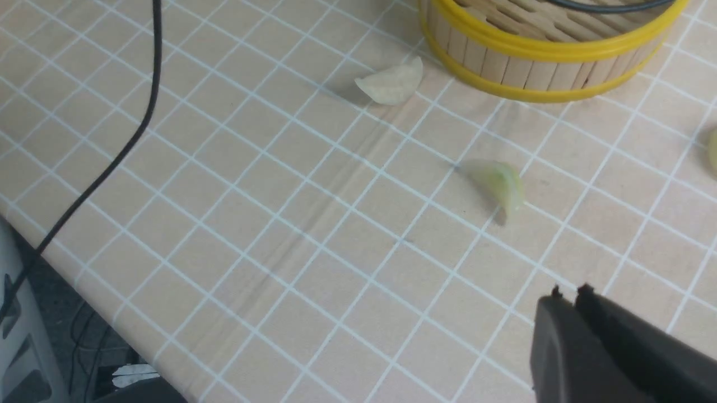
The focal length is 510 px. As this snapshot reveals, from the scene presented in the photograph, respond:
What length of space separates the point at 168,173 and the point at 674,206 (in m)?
0.409

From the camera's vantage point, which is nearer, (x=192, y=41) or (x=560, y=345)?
(x=560, y=345)

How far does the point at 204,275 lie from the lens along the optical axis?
399mm

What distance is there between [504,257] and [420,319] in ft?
0.258

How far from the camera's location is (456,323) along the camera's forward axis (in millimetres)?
366

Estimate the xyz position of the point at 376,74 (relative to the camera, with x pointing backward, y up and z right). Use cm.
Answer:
(-43.3, 11.6, 0.6)

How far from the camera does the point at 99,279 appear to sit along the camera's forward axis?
40.7cm

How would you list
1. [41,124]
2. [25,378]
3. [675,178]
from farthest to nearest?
[25,378]
[41,124]
[675,178]

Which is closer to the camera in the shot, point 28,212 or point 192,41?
point 28,212

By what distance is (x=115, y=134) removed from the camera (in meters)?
0.461

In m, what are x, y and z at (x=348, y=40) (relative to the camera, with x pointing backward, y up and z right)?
(-0.480, 0.161, -0.020)

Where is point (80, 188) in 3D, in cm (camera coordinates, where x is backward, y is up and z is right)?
(-44.1, 1.9, -24.9)

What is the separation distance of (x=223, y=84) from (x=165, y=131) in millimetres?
68

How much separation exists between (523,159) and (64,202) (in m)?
0.389

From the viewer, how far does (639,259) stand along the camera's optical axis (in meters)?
0.374

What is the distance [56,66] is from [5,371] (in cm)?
30.6

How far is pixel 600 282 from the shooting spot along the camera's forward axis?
0.370 m

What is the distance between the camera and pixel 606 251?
1.242 ft

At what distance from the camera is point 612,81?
1.382ft

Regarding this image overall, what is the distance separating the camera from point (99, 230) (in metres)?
0.424

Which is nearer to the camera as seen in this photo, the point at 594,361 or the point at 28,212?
the point at 594,361

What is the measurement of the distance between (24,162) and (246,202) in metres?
0.215

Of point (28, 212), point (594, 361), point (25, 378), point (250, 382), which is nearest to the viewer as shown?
point (594, 361)
